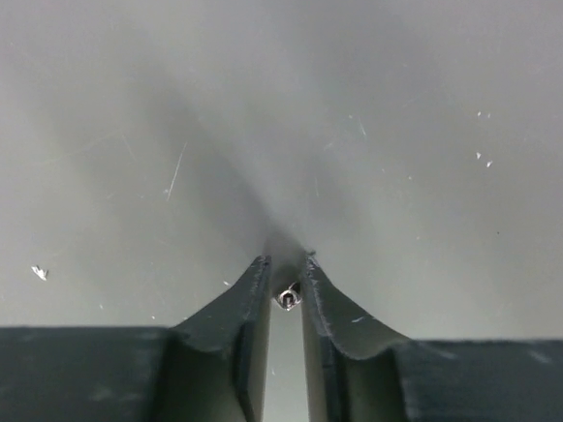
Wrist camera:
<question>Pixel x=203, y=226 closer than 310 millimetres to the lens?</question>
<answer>yes</answer>
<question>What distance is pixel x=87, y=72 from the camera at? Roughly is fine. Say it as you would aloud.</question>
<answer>one hundred thirty-four millimetres</answer>
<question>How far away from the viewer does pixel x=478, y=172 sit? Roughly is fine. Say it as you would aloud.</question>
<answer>one hundred thirty-eight millimetres</answer>
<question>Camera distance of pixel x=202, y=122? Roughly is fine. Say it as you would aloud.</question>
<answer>one hundred thirty-seven millimetres</answer>
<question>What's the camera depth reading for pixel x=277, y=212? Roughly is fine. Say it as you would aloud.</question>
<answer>one hundred forty-four millimetres</answer>
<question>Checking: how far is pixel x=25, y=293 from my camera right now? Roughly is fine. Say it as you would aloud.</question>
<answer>one hundred fifty-six millimetres</answer>
